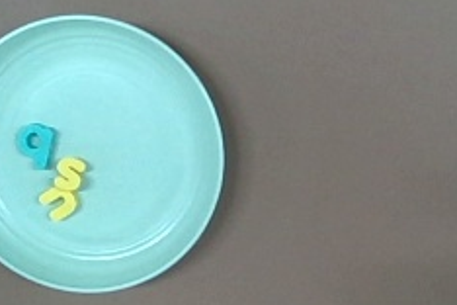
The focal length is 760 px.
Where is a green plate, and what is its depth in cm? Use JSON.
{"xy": [84, 153], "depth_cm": 55.2}
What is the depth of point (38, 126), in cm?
54.5
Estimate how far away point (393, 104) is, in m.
0.55
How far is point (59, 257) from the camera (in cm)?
56.1
